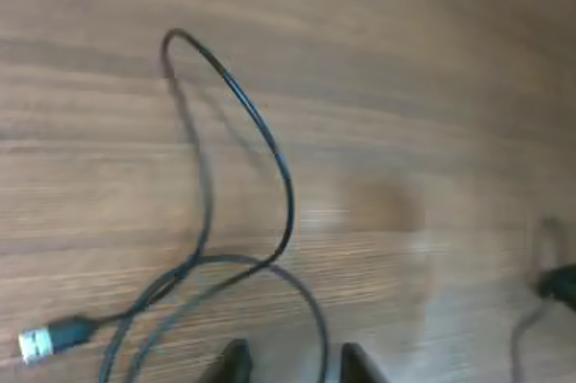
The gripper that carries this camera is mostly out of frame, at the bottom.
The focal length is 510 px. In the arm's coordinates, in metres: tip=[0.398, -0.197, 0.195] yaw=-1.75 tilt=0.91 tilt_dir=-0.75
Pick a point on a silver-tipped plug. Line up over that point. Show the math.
Silver-tipped plug: at (44, 342)
Spot straight below the gripper: (69, 339)
Error right in the image ≈ -0.011 m
Error up in the image ≈ -0.001 m
Image right, in the arm's axes = (cos(yaw), sin(yaw)) = (cos(-1.75), sin(-1.75)) = (-0.178, -0.984)
Image up, in the arm's axes = (-sin(yaw), cos(yaw)) = (0.984, -0.178)
Move = error right × image right + error up × image up = -0.011 × (-0.178, -0.984) + (-0.001) × (0.984, -0.178) = (0.001, 0.011) m
Target = tip + move = (0.398, -0.197) + (0.001, 0.011) = (0.399, -0.186) m
Length of the move = √(0.001² + 0.011²) = 0.011 m
Lined up to begin with (within 0.02 m)? 0.011 < 0.02, so yes
